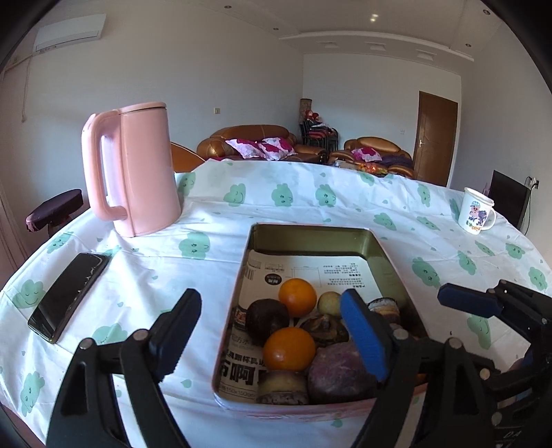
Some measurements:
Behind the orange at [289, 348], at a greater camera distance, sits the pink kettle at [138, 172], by 15.1 centimetres.
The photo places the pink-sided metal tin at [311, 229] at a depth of 25.2 centimetres.
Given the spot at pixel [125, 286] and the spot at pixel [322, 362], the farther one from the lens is the spot at pixel [125, 286].
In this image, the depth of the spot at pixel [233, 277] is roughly 23.1 centimetres.
